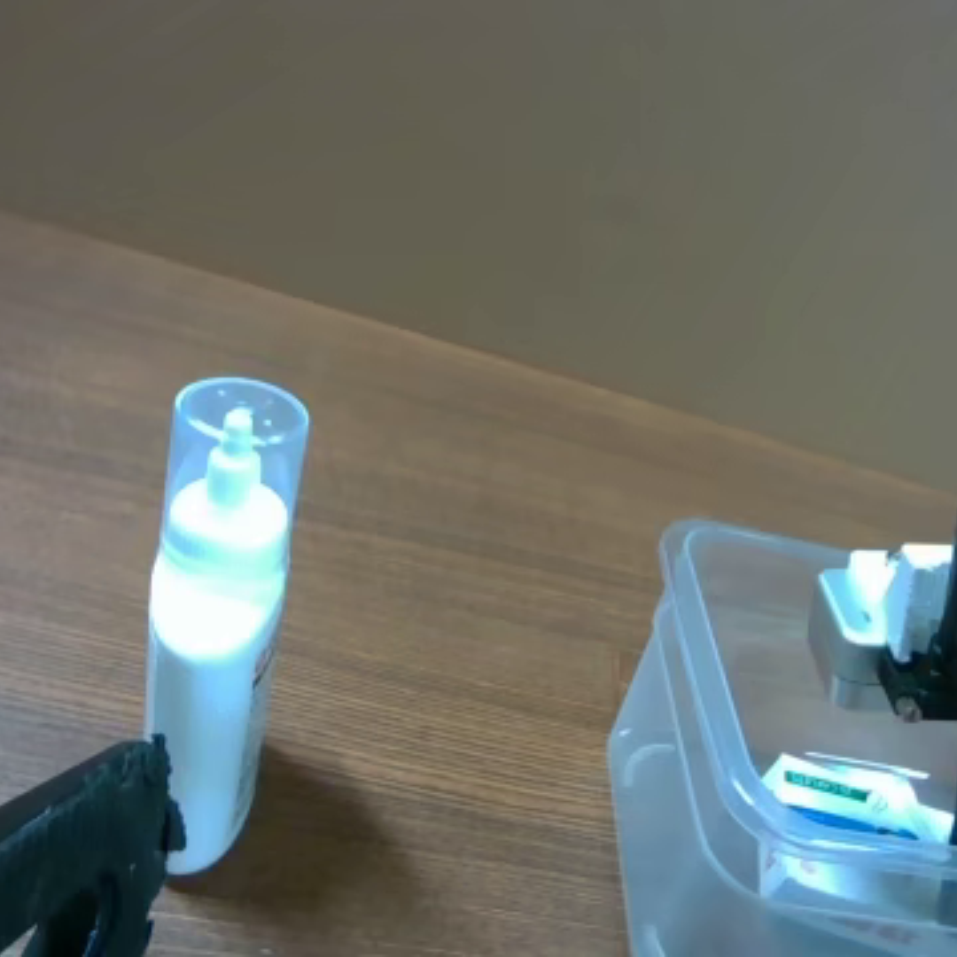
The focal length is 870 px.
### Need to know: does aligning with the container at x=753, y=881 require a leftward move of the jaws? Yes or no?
no

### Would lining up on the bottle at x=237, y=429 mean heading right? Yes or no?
no

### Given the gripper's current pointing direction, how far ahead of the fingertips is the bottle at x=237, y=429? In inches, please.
4.4 inches

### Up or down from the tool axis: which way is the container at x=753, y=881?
down

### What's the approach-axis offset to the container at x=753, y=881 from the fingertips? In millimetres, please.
77 millimetres

